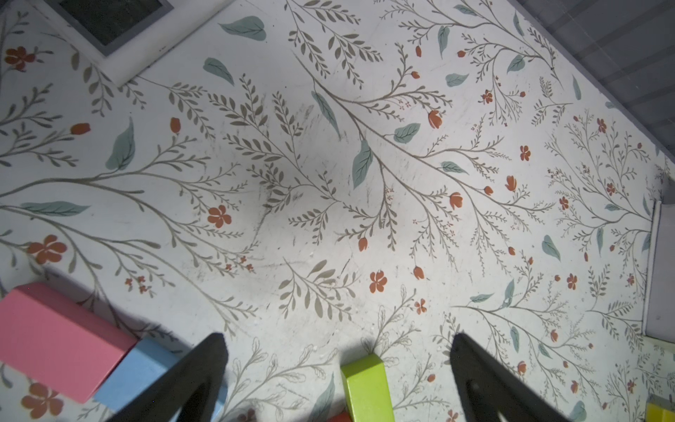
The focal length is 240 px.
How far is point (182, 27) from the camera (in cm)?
15.5
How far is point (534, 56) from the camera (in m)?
0.273
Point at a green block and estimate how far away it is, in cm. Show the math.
Location: (364, 387)
Endpoints: (345, 395), (388, 386)
Size in the image = √((388 − 345)² + (395 − 386)²) = 44 px
Real size ≈ 3.2 cm
Distance = focal length × real size / size in the image = 240 × 3.2 / 44 = 17.5 cm
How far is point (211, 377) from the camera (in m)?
0.085
